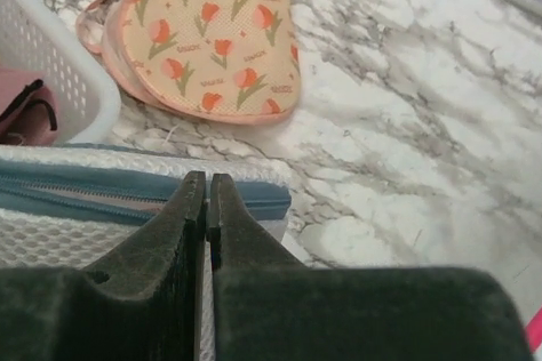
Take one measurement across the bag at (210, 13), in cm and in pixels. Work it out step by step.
Real span ≈ 21.7 cm
Edge pixels: (82, 13), (289, 13)
Span in pixels = 289 − 82 = 207 px
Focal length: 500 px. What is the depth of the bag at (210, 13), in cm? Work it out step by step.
Depth = focal length × real span / span in pixels = 500 × 21.7 / 207 = 52.4 cm
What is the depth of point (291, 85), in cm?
45.8
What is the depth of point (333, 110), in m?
0.469
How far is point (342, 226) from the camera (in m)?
0.401
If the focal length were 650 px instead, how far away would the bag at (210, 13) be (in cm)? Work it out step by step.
Depth = focal length × real span / span in pixels = 650 × 21.7 / 207 = 68.1 cm
